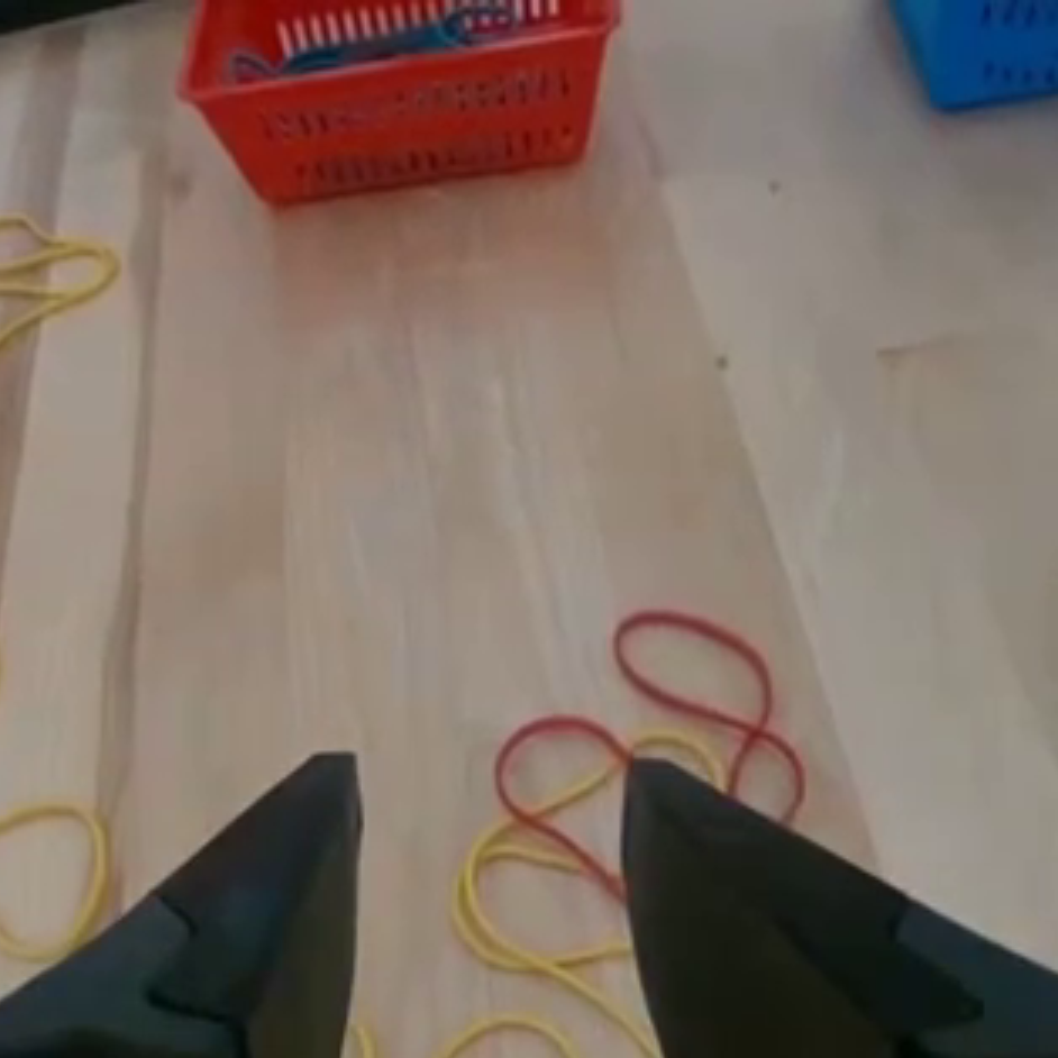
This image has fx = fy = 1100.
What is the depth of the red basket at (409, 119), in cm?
37.9
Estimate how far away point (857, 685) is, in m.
0.28
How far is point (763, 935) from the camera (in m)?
0.07
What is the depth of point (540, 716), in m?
0.29
